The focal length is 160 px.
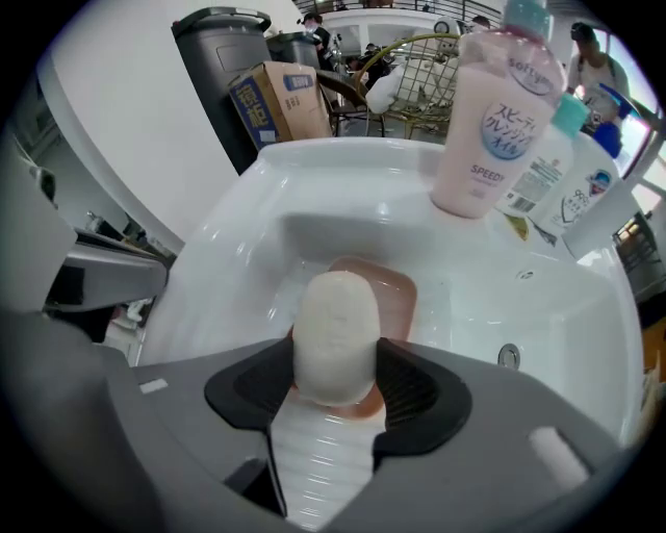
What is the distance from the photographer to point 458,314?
0.142 m

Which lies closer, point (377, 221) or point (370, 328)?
point (370, 328)

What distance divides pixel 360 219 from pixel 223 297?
133 mm

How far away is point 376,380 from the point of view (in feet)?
0.286

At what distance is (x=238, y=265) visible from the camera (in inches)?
4.79

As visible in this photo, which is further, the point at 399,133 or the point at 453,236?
the point at 399,133

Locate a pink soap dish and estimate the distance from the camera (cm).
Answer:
(403, 296), 13.9 cm

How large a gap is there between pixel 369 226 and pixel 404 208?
37mm

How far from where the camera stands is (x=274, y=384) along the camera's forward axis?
0.227 ft

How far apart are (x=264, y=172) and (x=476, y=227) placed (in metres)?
0.241

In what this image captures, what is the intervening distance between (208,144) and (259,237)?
37.9cm

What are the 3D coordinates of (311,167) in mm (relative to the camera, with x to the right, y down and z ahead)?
(-28, -116, 168)

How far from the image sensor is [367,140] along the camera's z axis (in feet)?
0.496

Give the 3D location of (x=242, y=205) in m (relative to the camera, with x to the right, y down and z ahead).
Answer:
(-0.096, -0.062, 0.145)

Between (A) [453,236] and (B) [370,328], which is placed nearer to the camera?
(B) [370,328]

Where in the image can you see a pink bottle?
[490, 115]

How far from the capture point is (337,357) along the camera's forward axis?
0.276 ft

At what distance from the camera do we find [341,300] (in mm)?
98

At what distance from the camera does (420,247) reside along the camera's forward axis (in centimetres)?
13.9
